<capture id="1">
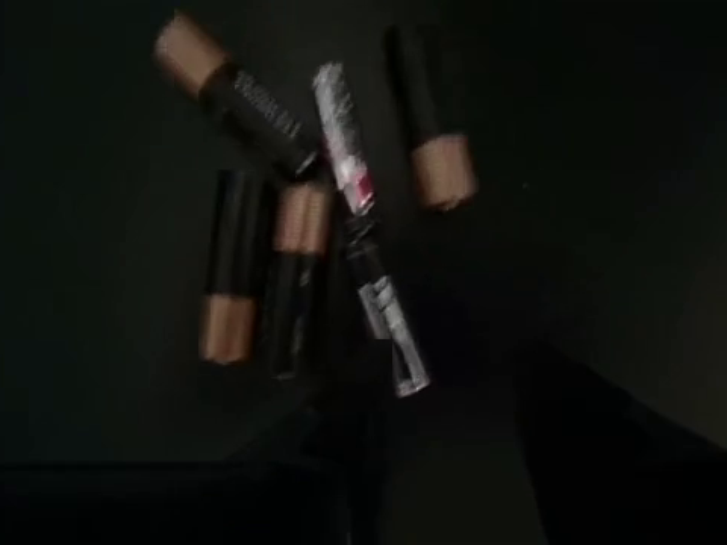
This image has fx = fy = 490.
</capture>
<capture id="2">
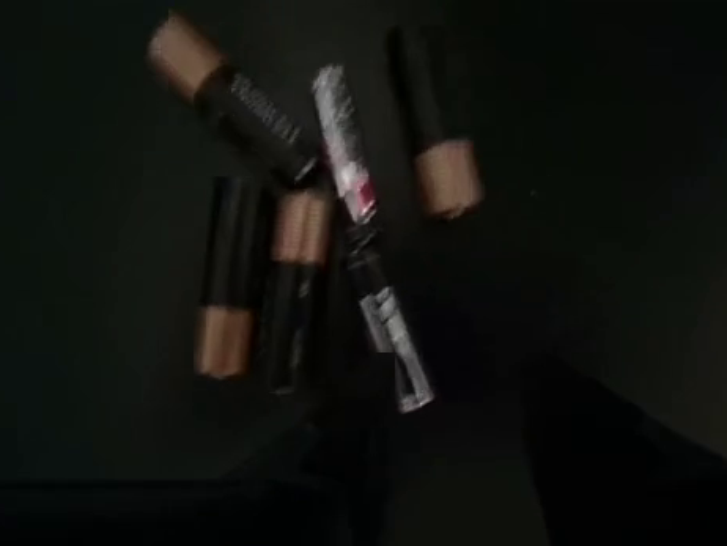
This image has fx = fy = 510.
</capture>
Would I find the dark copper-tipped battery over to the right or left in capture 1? Left.
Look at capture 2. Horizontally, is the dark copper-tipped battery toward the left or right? Left.
